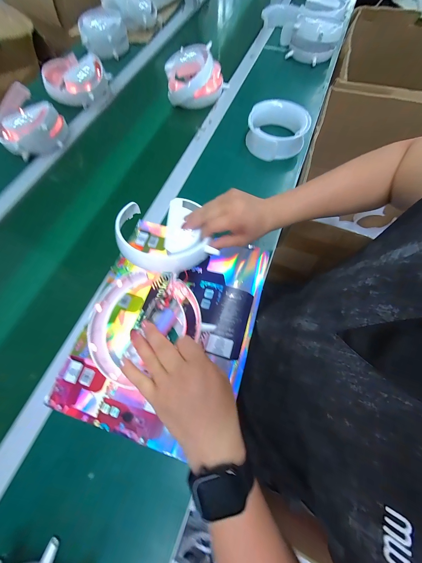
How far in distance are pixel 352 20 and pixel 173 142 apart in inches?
30.54

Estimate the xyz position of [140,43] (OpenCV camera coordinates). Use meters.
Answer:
(-0.256, -0.866, 0.794)

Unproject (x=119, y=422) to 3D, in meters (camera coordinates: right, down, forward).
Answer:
(-0.138, 0.213, 0.330)

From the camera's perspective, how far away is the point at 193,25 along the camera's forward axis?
0.904m

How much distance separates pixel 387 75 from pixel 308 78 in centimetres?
35.2

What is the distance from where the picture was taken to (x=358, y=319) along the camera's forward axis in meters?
0.208

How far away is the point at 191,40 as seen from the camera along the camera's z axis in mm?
956

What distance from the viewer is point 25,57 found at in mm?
1148

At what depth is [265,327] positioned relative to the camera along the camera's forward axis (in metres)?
0.340

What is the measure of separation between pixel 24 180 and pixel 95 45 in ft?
1.787

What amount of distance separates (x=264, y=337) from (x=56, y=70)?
940 millimetres

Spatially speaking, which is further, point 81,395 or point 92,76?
point 92,76

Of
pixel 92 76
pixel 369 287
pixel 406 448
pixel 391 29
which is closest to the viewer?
pixel 406 448

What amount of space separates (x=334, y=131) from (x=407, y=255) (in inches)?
29.61

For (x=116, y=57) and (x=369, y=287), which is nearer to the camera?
(x=369, y=287)

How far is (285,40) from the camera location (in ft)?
2.335

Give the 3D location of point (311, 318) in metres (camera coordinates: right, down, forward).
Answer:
(0.115, 0.042, 0.248)

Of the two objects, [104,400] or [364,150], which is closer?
[104,400]

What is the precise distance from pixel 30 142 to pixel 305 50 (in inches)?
33.07

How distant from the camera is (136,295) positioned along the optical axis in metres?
0.417

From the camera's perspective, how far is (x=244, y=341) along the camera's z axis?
1.236 ft

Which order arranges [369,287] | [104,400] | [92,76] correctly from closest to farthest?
1. [369,287]
2. [104,400]
3. [92,76]

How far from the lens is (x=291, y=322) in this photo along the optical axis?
0.897 feet
